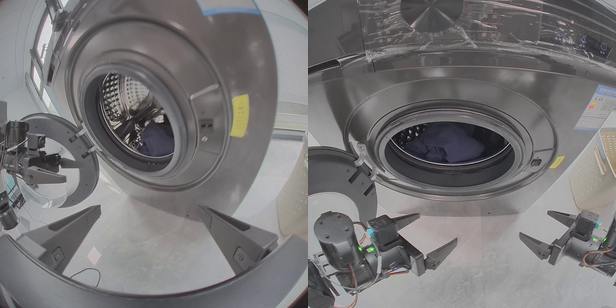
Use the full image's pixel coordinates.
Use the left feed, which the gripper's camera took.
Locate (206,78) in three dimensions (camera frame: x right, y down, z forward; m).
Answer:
(0.062, -0.087, 0.097)

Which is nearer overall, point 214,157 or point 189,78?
point 189,78

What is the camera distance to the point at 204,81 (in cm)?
10.1

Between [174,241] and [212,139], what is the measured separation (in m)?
0.47

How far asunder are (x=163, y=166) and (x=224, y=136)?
7.67 inches

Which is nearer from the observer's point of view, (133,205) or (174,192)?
(174,192)

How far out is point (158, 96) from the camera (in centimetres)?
13.9

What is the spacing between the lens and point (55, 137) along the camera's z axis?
0.880ft

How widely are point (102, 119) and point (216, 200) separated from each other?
0.44 metres

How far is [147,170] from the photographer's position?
1.093ft

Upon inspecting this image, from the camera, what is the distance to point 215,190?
0.691ft

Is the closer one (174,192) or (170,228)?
(174,192)

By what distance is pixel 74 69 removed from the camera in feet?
0.53

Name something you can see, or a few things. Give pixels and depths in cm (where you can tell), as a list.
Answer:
- open door (77, 160)
- clothes (158, 138): 36.2 cm

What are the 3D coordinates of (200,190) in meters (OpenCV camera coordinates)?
(0.114, 0.089, 0.239)

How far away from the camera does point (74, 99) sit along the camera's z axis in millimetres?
240

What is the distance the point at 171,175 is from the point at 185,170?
0.05 m

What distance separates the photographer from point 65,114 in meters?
0.32
